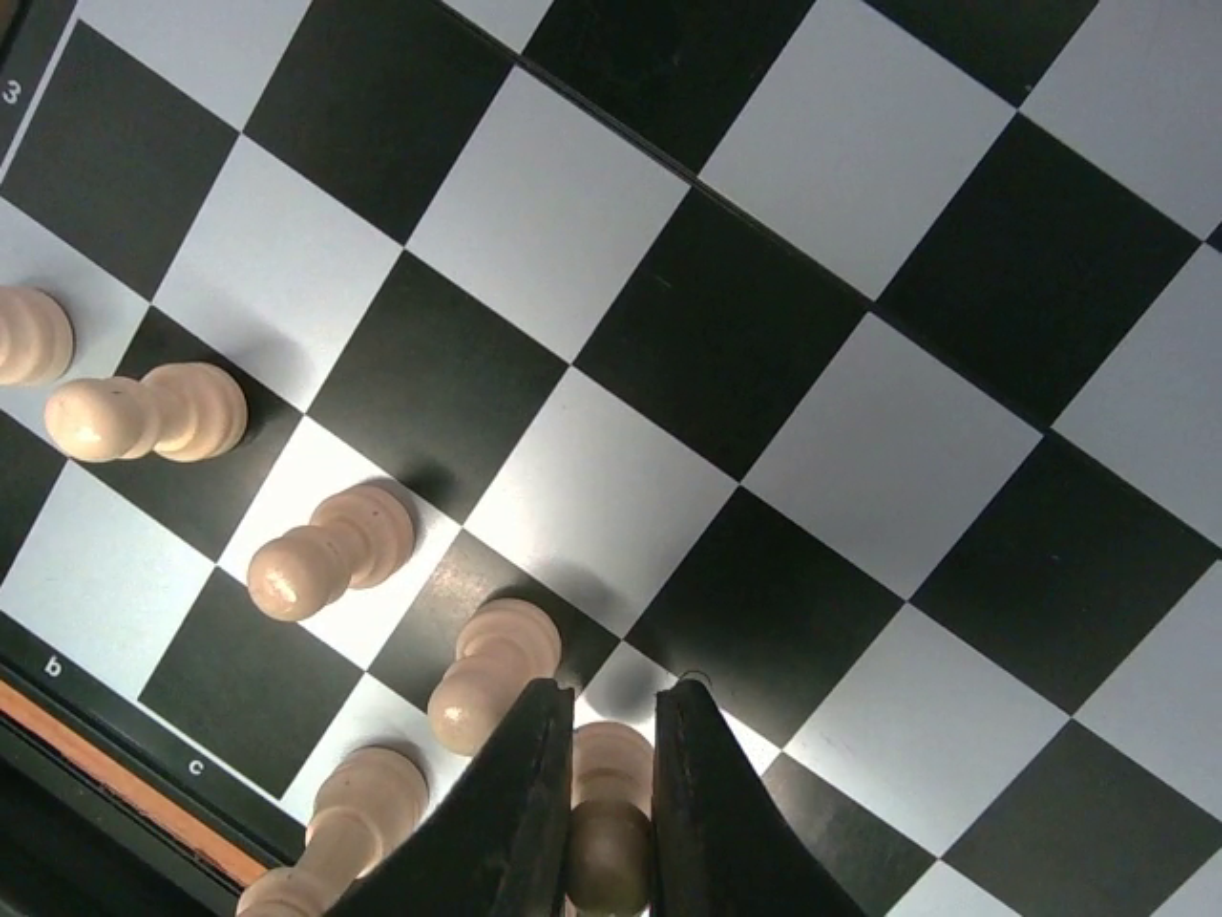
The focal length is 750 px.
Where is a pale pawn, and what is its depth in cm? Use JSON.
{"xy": [184, 411], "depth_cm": 11.0}
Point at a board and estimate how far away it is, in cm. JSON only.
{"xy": [770, 342], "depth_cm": 11.1}
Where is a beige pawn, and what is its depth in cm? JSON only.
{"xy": [506, 648], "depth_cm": 11.0}
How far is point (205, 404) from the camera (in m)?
0.11
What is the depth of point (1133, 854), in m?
0.12
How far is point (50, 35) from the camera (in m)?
0.12
